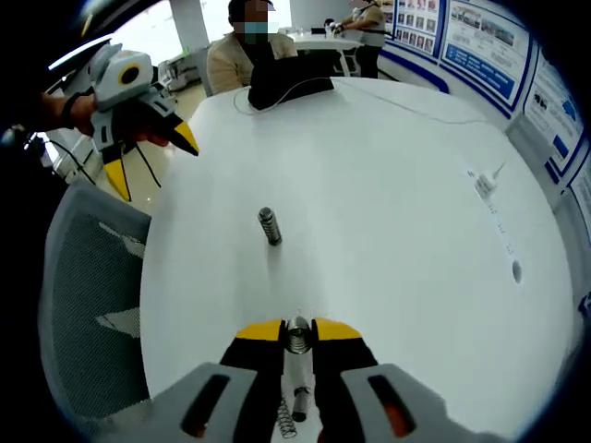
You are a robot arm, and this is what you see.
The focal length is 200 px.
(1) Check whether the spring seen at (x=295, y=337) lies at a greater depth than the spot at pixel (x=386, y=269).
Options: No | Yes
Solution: No
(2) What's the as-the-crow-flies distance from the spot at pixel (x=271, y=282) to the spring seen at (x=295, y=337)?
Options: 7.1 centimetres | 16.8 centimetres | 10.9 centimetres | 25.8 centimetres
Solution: 10.9 centimetres
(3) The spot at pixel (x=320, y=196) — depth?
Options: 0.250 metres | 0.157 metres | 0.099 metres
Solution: 0.250 metres
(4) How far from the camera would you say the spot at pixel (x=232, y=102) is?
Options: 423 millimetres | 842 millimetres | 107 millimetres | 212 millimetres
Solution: 423 millimetres
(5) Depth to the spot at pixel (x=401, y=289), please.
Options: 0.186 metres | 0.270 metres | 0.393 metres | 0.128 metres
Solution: 0.186 metres
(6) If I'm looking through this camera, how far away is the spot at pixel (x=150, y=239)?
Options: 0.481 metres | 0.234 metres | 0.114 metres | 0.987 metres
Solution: 0.234 metres
